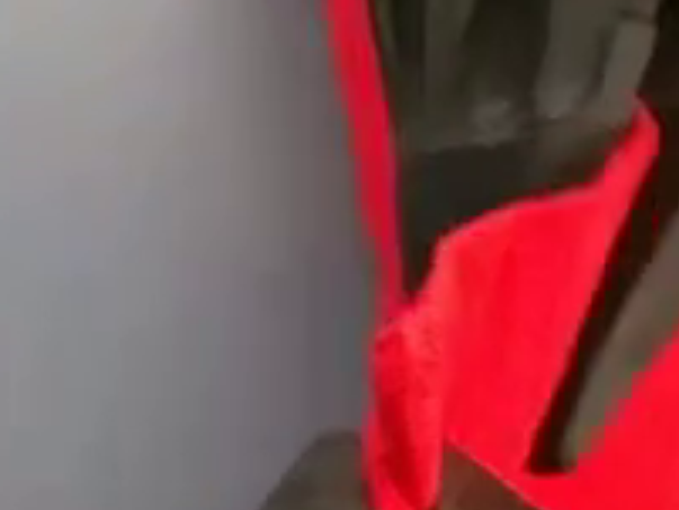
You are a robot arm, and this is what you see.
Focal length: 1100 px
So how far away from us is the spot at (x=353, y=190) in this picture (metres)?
Roughly 0.196 metres.
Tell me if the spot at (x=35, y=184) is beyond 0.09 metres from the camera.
Yes.
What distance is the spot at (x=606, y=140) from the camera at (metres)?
Roughly 0.137 metres.
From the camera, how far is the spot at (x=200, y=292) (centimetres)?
Roughly 17.1 centimetres.
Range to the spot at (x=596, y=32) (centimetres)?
Roughly 13.6 centimetres.
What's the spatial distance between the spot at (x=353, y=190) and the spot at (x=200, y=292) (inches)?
Roughly 1.5 inches.
